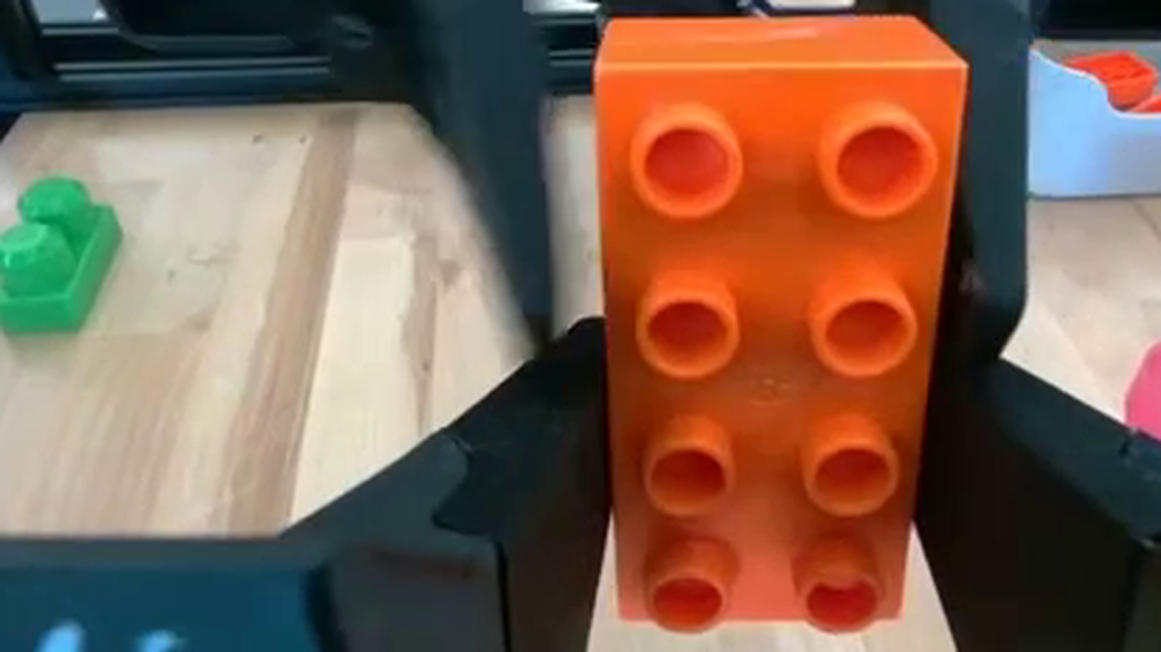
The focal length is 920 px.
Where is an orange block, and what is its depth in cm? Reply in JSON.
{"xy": [780, 122], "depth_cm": 8.1}
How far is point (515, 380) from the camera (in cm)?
8.6
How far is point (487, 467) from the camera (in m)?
0.07
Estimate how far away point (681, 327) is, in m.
0.09
